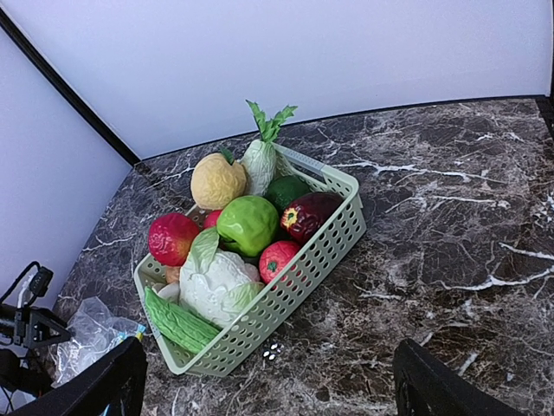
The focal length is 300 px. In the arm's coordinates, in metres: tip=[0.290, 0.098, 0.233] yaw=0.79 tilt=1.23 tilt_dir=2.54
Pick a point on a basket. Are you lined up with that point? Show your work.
Basket: at (333, 240)
Where the gripper would land if lowered straight down: (375, 396)
Gap right in the picture ≈ -0.011 m
Gap up in the picture ≈ 0.170 m
Picture right, in the arm's axes = (cos(yaw), sin(yaw)) = (cos(0.79), sin(0.79)) = (0.704, 0.710)
Picture up, in the arm's axes = (-sin(yaw), cos(yaw)) = (-0.710, 0.704)
Move = gap right · picture right + gap up · picture up = -0.011 · (0.704, 0.710) + 0.170 · (-0.710, 0.704) = (-0.128, 0.112) m
Target = tip + move = (0.290, 0.098) + (-0.128, 0.112) = (0.162, 0.210) m
Distance to move = √((-0.128)² + 0.112²) = 0.170 m
Lined up (within 0.02 m)? 0.170 ≥ 0.02, so no
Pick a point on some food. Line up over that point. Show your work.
Food: at (171, 233)
Where the gripper would land if lowered straight down: (375, 396)
Gap right in the picture ≈ -0.196 m
Gap up in the picture ≈ 0.197 m
Picture right, in the arm's axes = (cos(yaw), sin(yaw)) = (cos(0.79), sin(0.79)) = (0.704, 0.710)
Picture up, in the arm's axes = (-sin(yaw), cos(yaw)) = (-0.710, 0.704)
Move = gap right · picture right + gap up · picture up = -0.196 · (0.704, 0.710) + 0.197 · (-0.710, 0.704) = (-0.278, 0.000) m
Target = tip + move = (0.290, 0.098) + (-0.278, 0.000) = (0.012, 0.098) m
Distance to move = √((-0.278)² + 0.000²) = 0.278 m
Lined up to begin with (within 0.02 m)? 0.278 ≥ 0.02, so no
